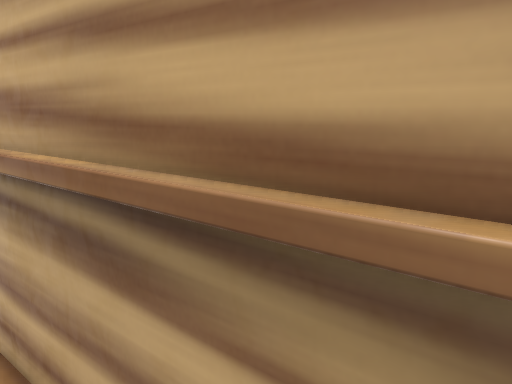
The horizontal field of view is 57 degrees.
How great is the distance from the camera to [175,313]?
0.243 metres

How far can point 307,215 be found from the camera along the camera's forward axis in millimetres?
151

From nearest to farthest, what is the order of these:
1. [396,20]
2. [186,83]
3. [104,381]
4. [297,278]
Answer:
[396,20], [297,278], [186,83], [104,381]

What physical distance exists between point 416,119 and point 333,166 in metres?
0.034

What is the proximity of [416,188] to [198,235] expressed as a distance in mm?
111

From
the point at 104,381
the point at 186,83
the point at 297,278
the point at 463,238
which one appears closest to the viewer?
the point at 463,238

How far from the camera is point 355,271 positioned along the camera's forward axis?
164 millimetres

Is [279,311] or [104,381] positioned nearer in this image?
[279,311]

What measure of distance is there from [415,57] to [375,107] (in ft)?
0.063

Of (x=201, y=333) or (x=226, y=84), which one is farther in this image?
(x=201, y=333)

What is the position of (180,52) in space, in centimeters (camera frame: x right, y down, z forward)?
(-3.5, -6.4, 21.7)

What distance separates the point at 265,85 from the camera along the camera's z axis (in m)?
0.183

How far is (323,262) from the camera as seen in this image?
0.567 ft

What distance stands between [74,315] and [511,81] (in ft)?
1.001

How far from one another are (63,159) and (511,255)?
0.889 feet

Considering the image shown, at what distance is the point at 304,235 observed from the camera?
153 mm

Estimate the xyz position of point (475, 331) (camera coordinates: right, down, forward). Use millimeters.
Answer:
(64, 40, 137)

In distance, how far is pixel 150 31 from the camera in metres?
0.231

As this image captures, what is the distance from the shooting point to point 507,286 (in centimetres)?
11.2

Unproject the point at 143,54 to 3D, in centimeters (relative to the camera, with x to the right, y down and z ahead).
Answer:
(-5.7, -6.9, 23.7)

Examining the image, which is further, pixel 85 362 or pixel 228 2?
pixel 85 362

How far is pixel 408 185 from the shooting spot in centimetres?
14.7

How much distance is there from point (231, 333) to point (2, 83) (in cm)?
29.3
